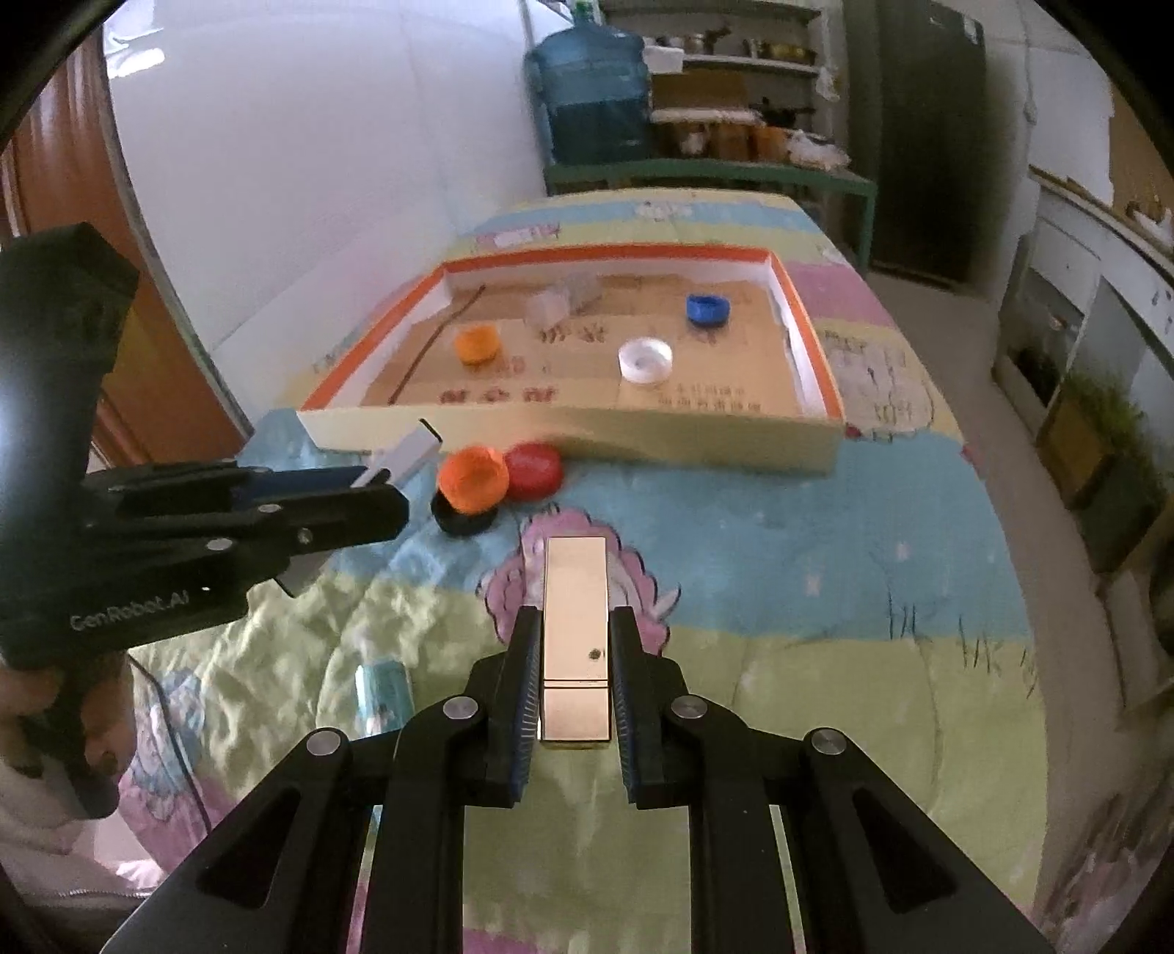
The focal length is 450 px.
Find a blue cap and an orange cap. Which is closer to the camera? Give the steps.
Blue cap: pixel (703, 310), depth ≈ 27.3 cm
Orange cap: pixel (475, 475), depth ≈ 18.9 cm
Comparison: 18.9 < 27.3
Answer: orange cap
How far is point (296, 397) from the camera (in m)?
0.316
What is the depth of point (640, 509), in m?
0.194
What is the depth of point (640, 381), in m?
0.247
